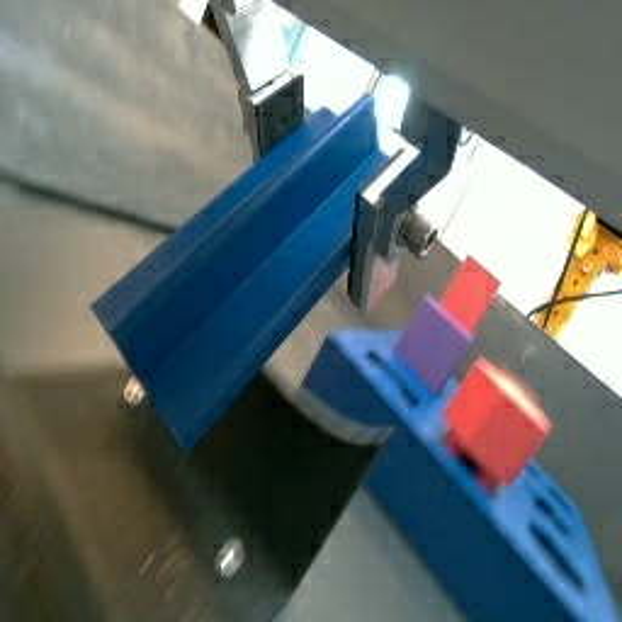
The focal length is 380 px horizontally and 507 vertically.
What is the range offset of the spot at pixel x=139, y=166 behind the spot at pixel x=414, y=421, in inches? Digits only. 3.4
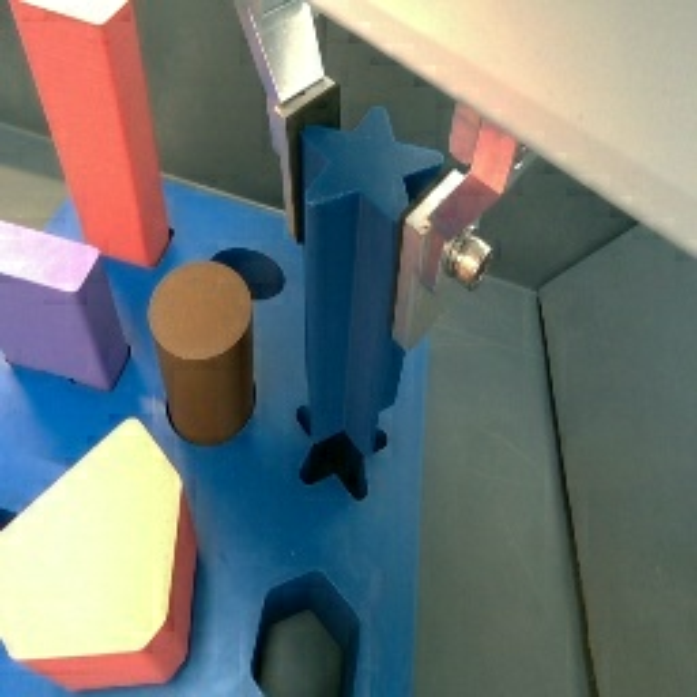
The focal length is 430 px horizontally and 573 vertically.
What is the range offset of the spot at pixel x=611, y=420 behind the spot at pixel x=434, y=55, in inches? Digits only. 7.4
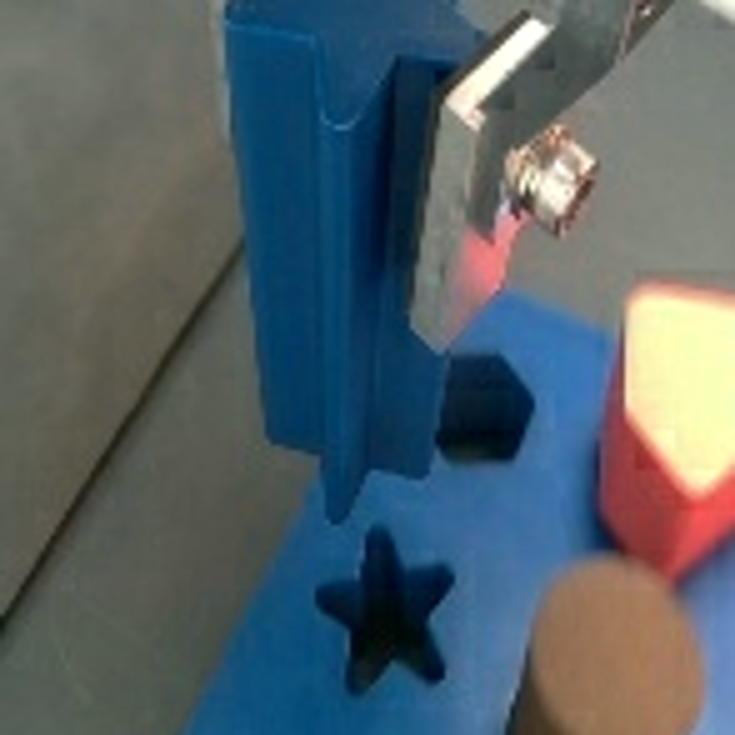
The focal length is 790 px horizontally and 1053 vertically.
What is the range offset of the spot at pixel x=177, y=92 behind the spot at pixel x=367, y=97, in inches? Digits only. 10.3
